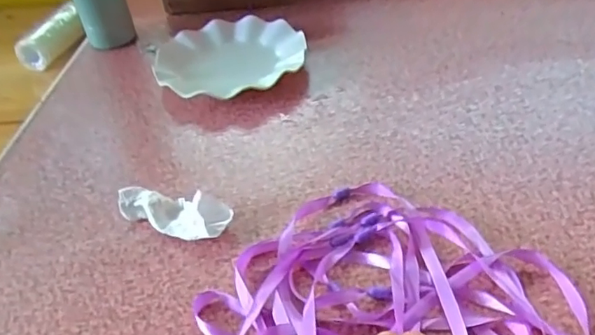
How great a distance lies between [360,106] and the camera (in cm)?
58.6

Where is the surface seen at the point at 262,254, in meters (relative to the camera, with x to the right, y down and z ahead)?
(-0.028, 0.071, 0.444)

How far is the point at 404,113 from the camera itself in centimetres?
57.0

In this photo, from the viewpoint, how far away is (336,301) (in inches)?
15.63

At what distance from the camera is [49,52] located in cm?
75.6

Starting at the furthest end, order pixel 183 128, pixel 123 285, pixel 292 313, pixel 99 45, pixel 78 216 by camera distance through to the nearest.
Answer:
pixel 99 45
pixel 183 128
pixel 78 216
pixel 123 285
pixel 292 313

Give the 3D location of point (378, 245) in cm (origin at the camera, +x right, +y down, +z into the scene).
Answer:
(6.5, 6.3, 43.9)

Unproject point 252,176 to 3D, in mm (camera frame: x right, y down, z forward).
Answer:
(-43, 8, 517)

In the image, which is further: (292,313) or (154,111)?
(154,111)

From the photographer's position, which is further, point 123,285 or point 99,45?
point 99,45

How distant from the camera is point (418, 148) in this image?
1.719ft

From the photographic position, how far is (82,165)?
0.555 m

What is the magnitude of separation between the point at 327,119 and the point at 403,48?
167mm

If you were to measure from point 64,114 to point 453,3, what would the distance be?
1.734 ft

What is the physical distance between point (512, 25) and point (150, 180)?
48.4cm

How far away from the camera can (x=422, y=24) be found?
0.711 m

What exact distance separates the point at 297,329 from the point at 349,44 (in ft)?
1.383

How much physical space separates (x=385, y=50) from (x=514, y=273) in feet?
1.168

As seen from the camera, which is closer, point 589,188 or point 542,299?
point 542,299

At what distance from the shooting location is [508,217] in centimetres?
44.8

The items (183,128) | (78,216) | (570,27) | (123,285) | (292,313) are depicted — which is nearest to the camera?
(292,313)

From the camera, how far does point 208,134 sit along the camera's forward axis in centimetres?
57.9

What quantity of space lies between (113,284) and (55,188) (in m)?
0.150
